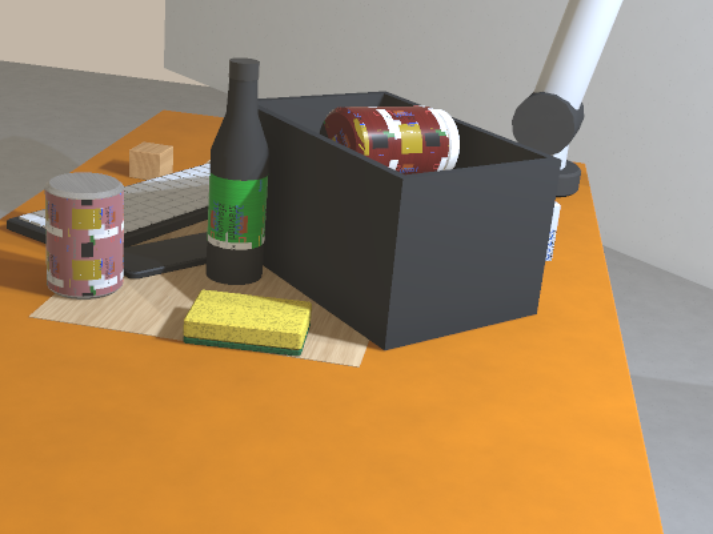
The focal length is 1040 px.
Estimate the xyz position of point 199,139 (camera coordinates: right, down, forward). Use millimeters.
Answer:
(-242, -198, 1610)

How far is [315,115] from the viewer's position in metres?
1.196

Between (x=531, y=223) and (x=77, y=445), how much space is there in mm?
489

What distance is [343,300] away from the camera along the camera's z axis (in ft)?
3.377

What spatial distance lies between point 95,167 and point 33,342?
1.764ft

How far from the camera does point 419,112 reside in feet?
3.602

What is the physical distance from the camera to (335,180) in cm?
101.0

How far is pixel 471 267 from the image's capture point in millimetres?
1010

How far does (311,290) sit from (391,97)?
0.287 m

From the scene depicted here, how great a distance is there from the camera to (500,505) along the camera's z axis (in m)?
0.764

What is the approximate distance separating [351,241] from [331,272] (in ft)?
0.171

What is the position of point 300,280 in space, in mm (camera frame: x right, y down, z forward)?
(-58, 14, 1091)

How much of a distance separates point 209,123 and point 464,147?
68.1 centimetres

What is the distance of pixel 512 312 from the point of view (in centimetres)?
107.0

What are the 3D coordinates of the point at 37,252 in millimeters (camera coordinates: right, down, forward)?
(-344, -16, 1136)

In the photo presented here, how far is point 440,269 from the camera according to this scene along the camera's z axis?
3.238 feet

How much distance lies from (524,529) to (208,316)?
36.7 centimetres

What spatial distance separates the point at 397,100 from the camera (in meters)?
1.221
